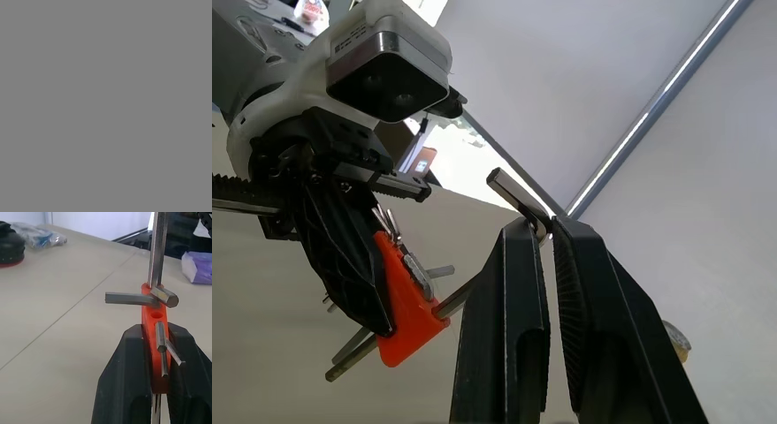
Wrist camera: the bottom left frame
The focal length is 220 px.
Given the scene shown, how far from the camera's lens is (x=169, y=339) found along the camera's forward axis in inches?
3.02

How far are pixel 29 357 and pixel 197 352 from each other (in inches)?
11.52

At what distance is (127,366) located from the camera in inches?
2.54

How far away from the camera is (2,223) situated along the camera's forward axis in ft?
1.801

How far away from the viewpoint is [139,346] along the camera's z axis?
72 mm

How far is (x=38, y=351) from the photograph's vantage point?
1.096 feet

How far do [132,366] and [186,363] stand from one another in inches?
0.63

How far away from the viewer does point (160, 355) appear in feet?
0.228

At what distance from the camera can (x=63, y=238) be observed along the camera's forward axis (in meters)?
0.687

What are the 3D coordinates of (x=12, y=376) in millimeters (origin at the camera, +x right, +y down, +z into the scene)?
(-118, 75, 296)

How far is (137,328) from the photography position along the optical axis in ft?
0.284

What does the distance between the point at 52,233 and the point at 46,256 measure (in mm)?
108

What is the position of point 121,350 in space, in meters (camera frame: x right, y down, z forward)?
(0.005, 0.011, 0.072)

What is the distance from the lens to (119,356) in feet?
0.231

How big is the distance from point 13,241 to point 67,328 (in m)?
0.304

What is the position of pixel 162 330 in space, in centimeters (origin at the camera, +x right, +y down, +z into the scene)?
(2.0, 0.4, 7.5)
